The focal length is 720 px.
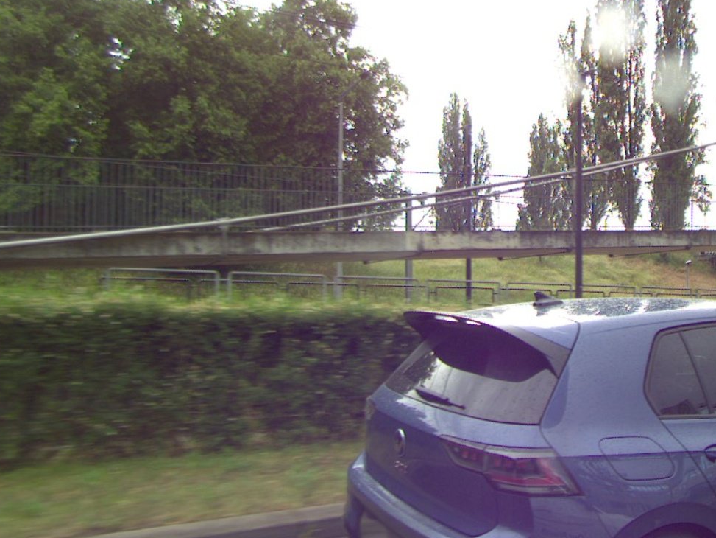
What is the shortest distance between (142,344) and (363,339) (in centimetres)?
460

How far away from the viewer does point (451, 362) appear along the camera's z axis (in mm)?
2388

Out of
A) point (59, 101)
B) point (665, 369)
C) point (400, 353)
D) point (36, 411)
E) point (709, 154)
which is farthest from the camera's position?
point (709, 154)

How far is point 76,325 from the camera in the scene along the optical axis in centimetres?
607

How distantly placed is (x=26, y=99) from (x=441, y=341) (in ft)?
116

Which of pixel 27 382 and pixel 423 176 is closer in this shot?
pixel 27 382

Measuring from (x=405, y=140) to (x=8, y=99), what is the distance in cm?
1904

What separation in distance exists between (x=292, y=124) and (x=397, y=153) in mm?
6876

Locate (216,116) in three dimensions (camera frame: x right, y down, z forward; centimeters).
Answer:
(-616, -665, 3503)

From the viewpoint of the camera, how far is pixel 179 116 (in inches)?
1344

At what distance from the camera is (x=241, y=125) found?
35.3m

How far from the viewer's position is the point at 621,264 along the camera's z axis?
2164 inches

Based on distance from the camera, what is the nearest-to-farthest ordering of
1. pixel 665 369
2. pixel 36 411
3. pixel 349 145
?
pixel 665 369, pixel 36 411, pixel 349 145

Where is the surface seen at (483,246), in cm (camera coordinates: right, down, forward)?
(299, -51, 1703)

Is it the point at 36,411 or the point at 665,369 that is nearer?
the point at 665,369

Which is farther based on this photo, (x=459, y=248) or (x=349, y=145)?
(x=349, y=145)

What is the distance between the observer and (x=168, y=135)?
34.0m

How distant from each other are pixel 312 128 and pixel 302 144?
96 centimetres

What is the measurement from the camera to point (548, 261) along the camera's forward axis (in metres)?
53.8

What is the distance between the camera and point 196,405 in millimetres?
6516

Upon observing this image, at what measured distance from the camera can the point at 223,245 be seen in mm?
13543

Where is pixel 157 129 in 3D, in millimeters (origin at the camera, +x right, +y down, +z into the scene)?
(-8649, -5959, 34938)

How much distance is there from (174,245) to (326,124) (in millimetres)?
25282
